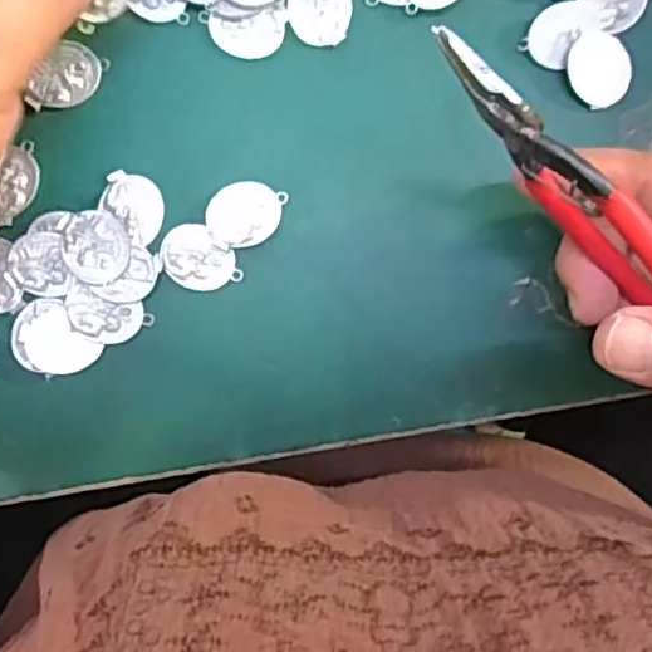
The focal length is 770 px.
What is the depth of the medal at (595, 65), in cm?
26.6
